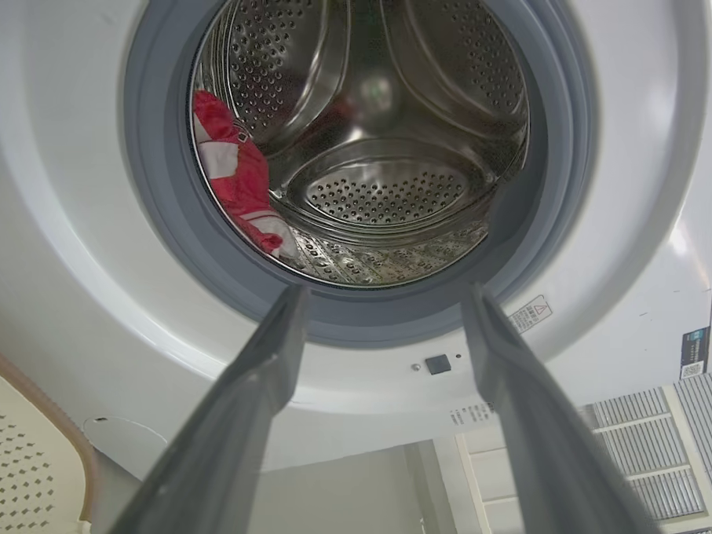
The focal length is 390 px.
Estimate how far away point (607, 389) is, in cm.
38.4
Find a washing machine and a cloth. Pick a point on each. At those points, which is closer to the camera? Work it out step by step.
Washing machine: at (485, 134), depth ≈ 62.5 cm
Cloth: at (234, 163), depth ≈ 45.0 cm
Compare the depths: 45.0 < 62.5
Closer to the camera: cloth
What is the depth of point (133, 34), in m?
0.242
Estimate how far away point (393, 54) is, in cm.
57.2
